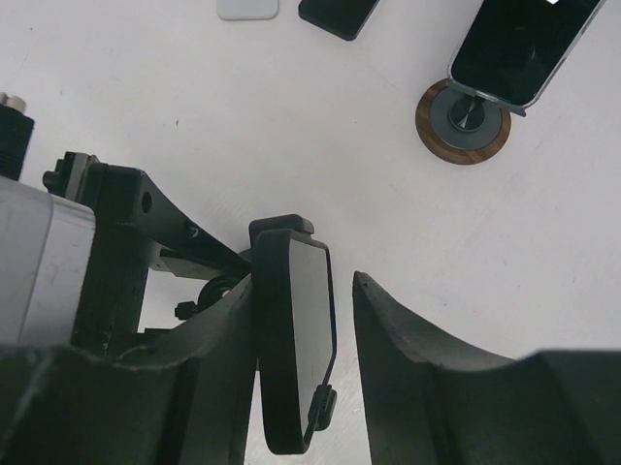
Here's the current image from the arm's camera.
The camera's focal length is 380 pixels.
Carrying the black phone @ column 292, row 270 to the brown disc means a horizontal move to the right in the frame.
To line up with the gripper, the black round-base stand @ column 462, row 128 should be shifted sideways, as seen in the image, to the left.
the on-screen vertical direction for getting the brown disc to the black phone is down
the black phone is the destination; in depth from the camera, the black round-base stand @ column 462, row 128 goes closer
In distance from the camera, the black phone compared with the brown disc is closer.
